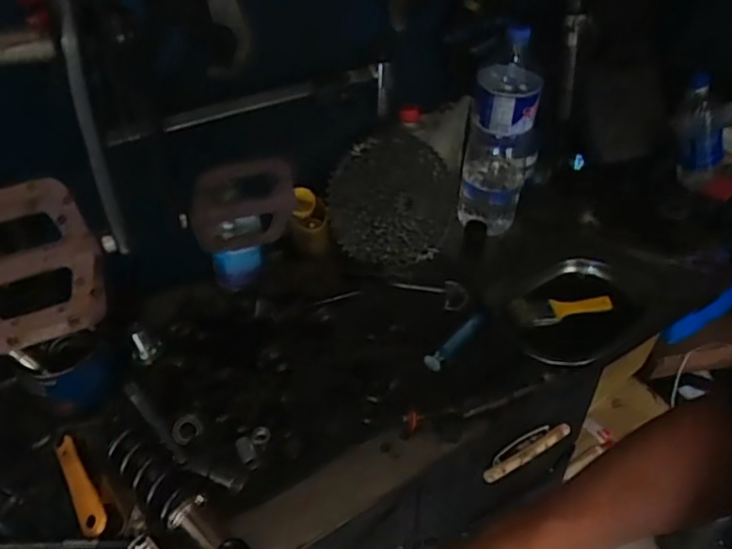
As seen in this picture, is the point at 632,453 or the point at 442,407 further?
the point at 442,407

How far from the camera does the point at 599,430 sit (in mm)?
1145

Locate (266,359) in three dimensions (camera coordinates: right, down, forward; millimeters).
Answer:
(-122, 105, 758)

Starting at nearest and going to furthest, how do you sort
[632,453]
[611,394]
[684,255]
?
[632,453] < [684,255] < [611,394]

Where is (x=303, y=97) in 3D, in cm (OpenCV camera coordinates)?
(-8.1, -23.1, 80.1)

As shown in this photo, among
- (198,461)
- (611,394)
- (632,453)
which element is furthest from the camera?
(611,394)

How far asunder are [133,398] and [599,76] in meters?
0.862

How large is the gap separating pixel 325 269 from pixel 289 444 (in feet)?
0.878

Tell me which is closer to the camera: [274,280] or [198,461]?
[198,461]

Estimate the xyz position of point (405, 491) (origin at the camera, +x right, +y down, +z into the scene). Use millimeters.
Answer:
(43, 233, 661)

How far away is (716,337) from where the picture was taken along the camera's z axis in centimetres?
116.7

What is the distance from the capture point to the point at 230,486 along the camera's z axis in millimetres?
635

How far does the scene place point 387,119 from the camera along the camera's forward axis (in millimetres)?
891

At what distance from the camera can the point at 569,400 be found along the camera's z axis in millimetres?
785

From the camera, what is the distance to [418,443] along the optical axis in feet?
2.243

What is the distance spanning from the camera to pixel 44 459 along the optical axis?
2.182 feet

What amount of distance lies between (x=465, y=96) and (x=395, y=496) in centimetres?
62.9

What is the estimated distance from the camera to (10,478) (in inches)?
24.91

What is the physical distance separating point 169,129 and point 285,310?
26.6cm

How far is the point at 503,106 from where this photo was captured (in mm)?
821

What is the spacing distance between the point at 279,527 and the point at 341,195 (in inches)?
17.79

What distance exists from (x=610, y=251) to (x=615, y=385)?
34.4cm

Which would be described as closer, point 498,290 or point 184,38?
point 184,38
